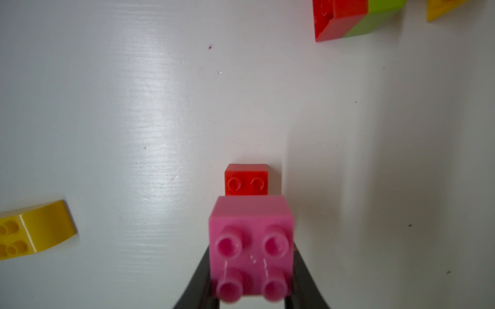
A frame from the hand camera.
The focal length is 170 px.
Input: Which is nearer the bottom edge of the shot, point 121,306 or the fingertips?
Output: Point 121,306.
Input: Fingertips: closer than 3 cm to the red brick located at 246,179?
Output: No.
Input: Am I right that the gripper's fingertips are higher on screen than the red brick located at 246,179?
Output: No.
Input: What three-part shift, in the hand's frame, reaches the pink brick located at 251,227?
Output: Right: 0.0 cm, then up: 3.6 cm, then back: 1.6 cm.
